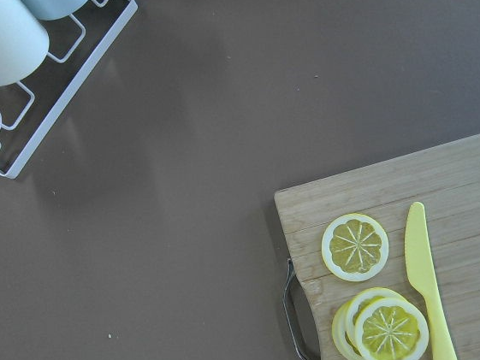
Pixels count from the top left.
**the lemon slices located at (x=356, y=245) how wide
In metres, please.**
0.06 m

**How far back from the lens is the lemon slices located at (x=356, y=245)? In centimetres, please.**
35 cm

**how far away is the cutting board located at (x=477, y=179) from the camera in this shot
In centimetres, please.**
35 cm

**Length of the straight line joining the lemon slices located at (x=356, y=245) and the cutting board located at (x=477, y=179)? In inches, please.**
5 in

